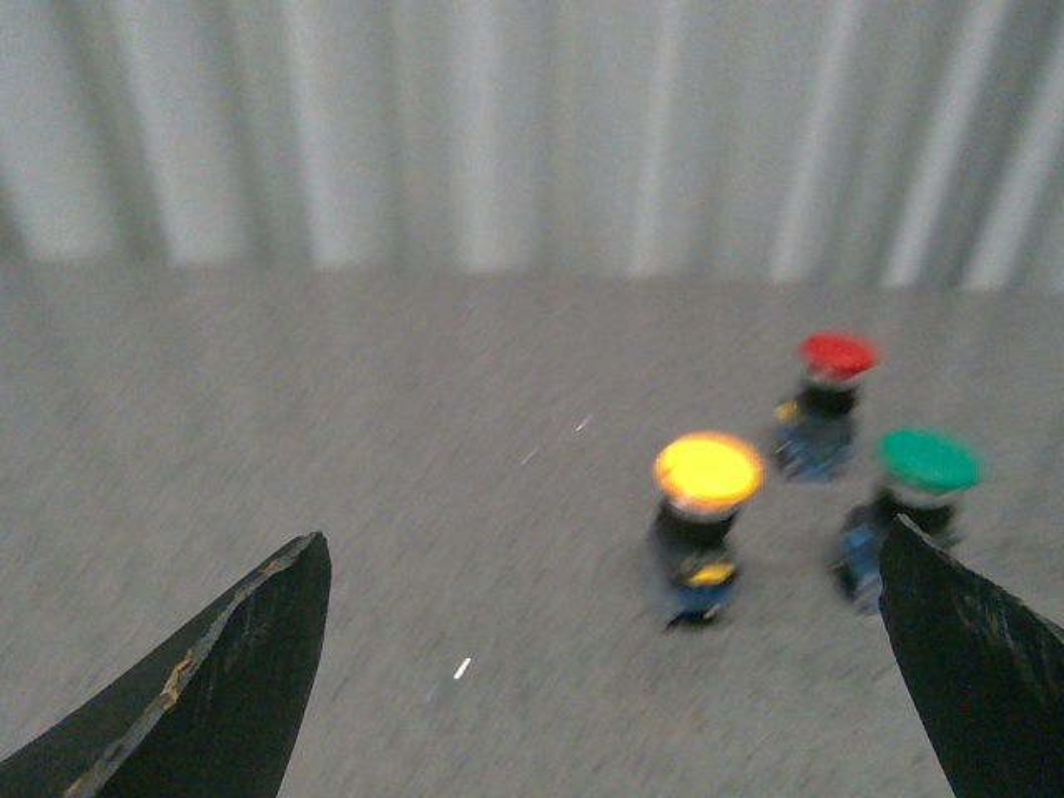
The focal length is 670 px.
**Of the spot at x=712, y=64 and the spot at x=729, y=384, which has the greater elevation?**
spot at x=712, y=64

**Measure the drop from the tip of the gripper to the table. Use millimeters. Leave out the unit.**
151

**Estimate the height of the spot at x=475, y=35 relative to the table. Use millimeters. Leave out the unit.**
208

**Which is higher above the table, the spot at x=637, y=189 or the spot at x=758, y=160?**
spot at x=758, y=160

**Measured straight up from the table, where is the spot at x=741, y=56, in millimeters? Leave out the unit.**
196

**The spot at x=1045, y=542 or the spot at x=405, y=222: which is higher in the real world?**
spot at x=405, y=222

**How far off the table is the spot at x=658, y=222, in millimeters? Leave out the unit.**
52

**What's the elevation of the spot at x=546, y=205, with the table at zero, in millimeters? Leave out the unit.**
63

